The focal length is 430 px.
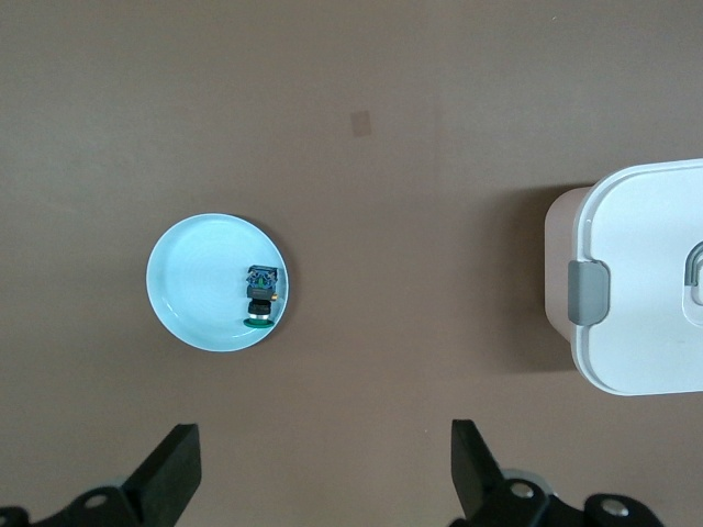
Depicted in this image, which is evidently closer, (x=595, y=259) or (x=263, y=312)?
(x=595, y=259)

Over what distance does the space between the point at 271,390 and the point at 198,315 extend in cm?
14.5

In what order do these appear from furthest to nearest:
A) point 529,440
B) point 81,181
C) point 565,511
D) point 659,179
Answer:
point 529,440 > point 81,181 > point 659,179 > point 565,511

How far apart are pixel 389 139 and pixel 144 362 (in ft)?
1.477

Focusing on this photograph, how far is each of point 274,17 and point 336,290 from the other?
346 mm

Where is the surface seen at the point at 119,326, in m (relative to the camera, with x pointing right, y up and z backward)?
(-0.324, -0.080, -0.581)

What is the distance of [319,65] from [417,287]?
0.307 m

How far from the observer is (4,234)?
21.96 inches

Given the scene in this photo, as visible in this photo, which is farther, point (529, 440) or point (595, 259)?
point (529, 440)

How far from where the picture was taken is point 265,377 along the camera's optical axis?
0.593 metres

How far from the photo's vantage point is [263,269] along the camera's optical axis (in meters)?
0.547

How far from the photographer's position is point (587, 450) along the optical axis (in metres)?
0.612

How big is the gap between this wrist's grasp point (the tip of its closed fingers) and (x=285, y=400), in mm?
461

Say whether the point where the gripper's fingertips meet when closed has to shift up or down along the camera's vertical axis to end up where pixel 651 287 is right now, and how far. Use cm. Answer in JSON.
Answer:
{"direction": "up", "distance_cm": 4.4}

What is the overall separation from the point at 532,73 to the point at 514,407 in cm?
44.6

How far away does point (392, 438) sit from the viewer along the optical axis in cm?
61.0

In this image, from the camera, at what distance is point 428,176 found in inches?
21.37

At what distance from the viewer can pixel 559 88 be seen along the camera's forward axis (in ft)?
1.716

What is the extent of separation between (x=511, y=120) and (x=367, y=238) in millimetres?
234

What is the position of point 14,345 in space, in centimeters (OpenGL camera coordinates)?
(-47.2, -10.7, -58.5)

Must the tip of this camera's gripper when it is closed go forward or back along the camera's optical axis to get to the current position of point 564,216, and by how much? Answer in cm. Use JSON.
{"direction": "forward", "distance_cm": 28.5}

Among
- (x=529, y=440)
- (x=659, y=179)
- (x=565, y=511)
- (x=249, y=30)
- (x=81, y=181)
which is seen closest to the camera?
(x=565, y=511)

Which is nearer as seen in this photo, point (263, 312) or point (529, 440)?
point (263, 312)

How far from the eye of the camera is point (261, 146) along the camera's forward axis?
1.761 feet

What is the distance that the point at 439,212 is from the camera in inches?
21.70

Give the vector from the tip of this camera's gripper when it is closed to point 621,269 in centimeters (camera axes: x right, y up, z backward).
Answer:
(26.1, 6.1, -23.4)

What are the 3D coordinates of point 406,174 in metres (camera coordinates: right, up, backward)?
(0.066, 0.120, -0.543)
